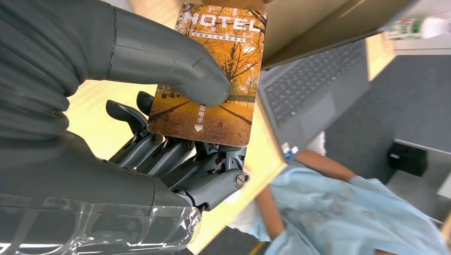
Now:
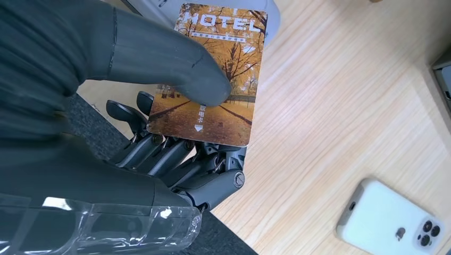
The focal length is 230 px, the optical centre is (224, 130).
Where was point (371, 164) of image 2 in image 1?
hidden
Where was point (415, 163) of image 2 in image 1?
hidden
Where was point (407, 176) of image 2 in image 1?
hidden
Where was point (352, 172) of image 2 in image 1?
hidden
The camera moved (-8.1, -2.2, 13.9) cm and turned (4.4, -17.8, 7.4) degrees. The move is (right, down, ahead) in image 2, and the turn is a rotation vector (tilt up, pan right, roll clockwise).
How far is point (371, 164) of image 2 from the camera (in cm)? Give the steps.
Match in image 1: hidden, so can't triangulate
Estimated depth ≈ 28.1 cm
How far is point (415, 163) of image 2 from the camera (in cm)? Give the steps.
Match in image 1: hidden, so can't triangulate
Estimated depth ≈ 30.1 cm
